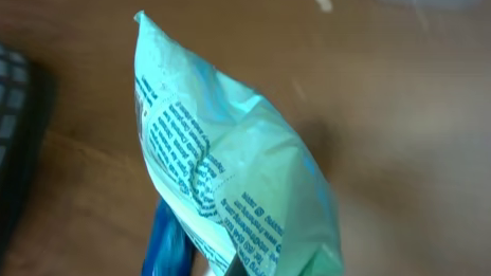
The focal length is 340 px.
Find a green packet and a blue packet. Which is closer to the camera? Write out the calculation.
Green packet: pixel (241, 184), depth ≈ 8.0 cm
Blue packet: pixel (166, 269), depth ≈ 30.7 cm
Compare the depths: 8.0 < 30.7
Answer: green packet
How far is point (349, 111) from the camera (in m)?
0.301
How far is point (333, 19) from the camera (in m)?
0.319
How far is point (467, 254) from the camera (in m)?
0.254
